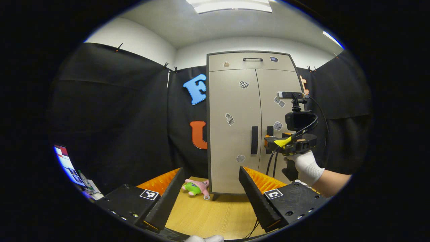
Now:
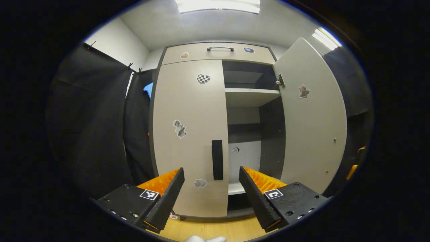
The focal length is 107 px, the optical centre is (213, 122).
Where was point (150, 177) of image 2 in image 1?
[188, 162]
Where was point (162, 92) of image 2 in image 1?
[214, 94]
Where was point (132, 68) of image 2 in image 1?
[168, 67]
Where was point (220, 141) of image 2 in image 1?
[257, 127]
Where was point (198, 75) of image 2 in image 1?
[240, 81]
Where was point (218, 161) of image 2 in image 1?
[255, 141]
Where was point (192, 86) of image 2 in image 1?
[236, 90]
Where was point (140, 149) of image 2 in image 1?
[182, 137]
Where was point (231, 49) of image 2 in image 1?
[261, 59]
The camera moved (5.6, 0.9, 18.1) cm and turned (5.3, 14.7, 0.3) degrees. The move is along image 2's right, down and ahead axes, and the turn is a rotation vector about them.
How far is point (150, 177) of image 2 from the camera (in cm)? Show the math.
Match in image 1: (188, 162)
Lens distortion: too large to triangulate
Depth by eye ≈ 74.5 cm
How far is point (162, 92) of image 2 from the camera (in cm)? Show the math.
Match in image 1: (214, 94)
Lens distortion: too large to triangulate
Depth by eye ≈ 33.5 cm
